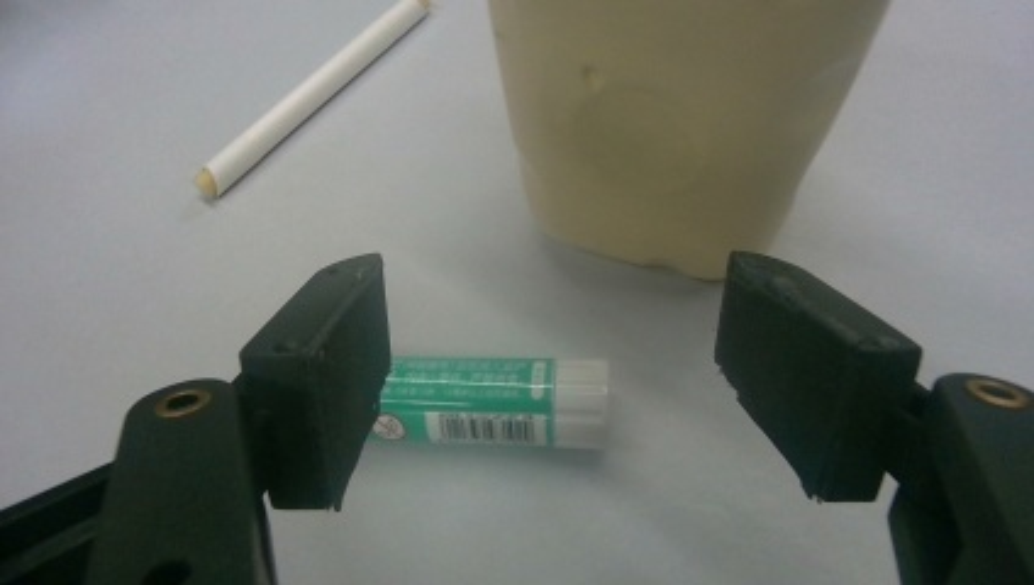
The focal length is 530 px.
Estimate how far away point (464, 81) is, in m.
0.244
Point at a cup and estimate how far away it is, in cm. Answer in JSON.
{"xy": [676, 96], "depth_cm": 11.2}
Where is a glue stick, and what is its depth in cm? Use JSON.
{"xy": [457, 400], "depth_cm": 14.2}
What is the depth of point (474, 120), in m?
0.230
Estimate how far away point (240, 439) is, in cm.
6.1
